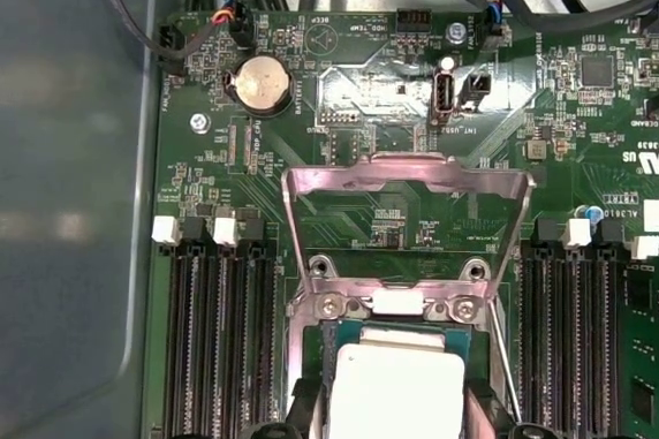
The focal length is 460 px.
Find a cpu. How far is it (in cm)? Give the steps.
Location: (398, 407)
Edges: (329, 407), (460, 418)
Apparent size = sqrt((460 - 329)^2 + (418 - 407)^2) = 131 px
Actual size ≈ 4.2 cm
Depth = focal length * actual size / apparent size = 460 * 4.2 / 131 = 14.7 cm
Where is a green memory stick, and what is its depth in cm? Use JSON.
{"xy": [650, 350], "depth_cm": 13.8}
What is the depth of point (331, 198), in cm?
16.6
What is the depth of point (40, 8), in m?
0.116
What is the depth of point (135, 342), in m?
0.159
